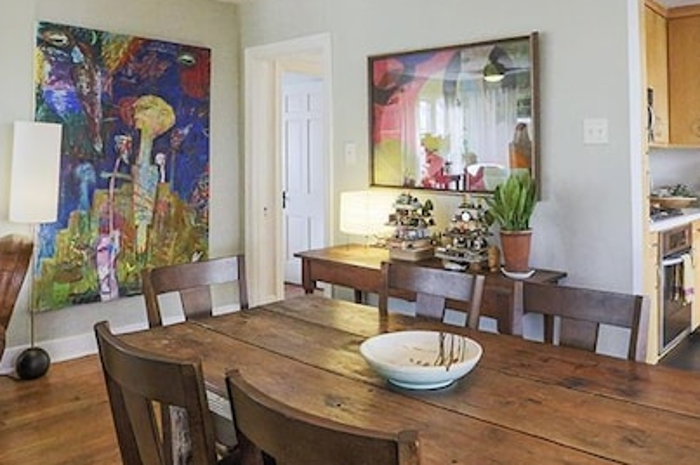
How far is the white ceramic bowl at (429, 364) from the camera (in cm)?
160.7
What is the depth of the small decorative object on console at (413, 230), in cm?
337.3
